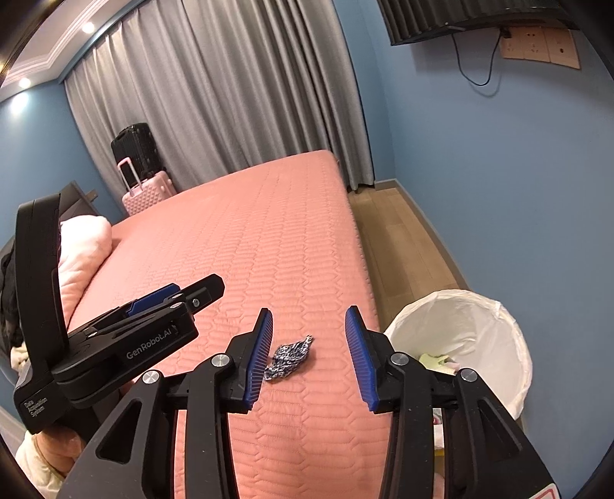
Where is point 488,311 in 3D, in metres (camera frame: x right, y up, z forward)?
(0.303, -0.089, 0.305)

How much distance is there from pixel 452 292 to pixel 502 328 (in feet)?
0.383

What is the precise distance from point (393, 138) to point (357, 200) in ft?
1.736

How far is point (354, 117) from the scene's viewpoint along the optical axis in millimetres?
1400

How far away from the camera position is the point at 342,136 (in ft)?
4.803

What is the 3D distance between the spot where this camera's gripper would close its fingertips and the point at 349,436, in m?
0.233

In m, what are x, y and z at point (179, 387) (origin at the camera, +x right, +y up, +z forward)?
(-0.045, -0.045, 0.066)

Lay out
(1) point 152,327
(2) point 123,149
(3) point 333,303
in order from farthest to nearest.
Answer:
1. (2) point 123,149
2. (3) point 333,303
3. (1) point 152,327

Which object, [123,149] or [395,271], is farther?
[123,149]

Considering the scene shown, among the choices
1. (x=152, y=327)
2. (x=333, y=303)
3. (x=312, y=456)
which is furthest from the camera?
(x=333, y=303)

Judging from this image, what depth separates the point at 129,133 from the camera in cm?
125.3

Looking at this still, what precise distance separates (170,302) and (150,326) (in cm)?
3.4

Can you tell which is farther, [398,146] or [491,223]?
[398,146]

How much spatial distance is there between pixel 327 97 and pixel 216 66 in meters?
0.817

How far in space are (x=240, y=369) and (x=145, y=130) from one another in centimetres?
207.6

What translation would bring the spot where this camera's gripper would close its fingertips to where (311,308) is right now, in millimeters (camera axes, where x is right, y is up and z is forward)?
(7, -53, 295)

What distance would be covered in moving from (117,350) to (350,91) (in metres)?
1.701

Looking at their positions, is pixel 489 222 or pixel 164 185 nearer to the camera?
pixel 489 222

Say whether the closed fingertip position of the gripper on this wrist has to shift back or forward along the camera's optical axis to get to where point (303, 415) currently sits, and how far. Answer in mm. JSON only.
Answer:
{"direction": "forward", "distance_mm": 152}

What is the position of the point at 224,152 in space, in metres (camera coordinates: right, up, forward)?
(-0.604, 0.776, 1.557)

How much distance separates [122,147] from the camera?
130.6cm

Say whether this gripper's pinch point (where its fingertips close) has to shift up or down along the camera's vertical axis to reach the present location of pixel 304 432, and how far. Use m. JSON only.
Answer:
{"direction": "down", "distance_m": 0.200}

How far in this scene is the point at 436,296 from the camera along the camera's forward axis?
13.51 inches

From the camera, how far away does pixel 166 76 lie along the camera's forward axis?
112.2 centimetres

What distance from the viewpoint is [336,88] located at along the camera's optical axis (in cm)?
126.3

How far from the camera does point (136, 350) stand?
7.9 centimetres

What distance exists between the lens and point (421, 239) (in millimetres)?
1190
